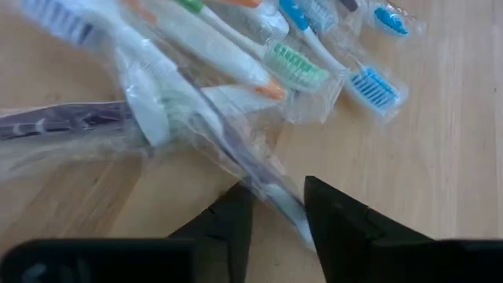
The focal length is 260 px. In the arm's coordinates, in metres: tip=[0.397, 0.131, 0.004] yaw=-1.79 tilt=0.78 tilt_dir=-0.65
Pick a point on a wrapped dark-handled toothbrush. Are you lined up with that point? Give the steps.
Wrapped dark-handled toothbrush: pixel (277, 202)
Where the gripper would land if lowered vertically: (277, 185)
Offset right in the picture ≈ 0.002 m
Offset up in the picture ≈ -0.007 m
Picture right, in the arm's axes = (cos(yaw), sin(yaw)) = (cos(-1.79), sin(-1.79)) = (-0.217, -0.976)
Picture up, in the arm's axes = (-sin(yaw), cos(yaw)) = (0.976, -0.217)
Move = offset right × picture right + offset up × picture up = 0.002 × (-0.217, -0.976) + (-0.007) × (0.976, -0.217) = (-0.007, 0.000) m
Goal = tip + move = (0.397, 0.131) + (-0.007, 0.000) = (0.390, 0.131) m
Distance to move = √((-0.007)² + 0.000²) = 0.007 m
Lined up (within 0.02 m)? 0.007 < 0.02, so yes
